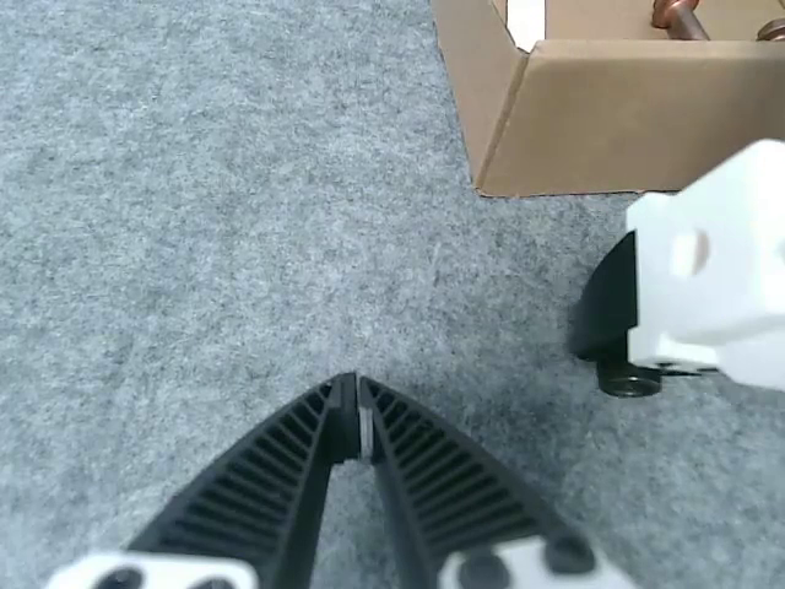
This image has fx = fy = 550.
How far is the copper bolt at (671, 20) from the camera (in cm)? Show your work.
Actual size ≈ 2.0 cm
Opposite edges: (653, 20), (698, 20)
Size in the image = 698 − 653 = 45 px
Distance from the camera = focal length × actual size / size in the image = 550 × 2.0 / 45 = 24.4 cm
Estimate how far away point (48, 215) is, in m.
0.19
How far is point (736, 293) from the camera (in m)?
0.10
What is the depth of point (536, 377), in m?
0.18
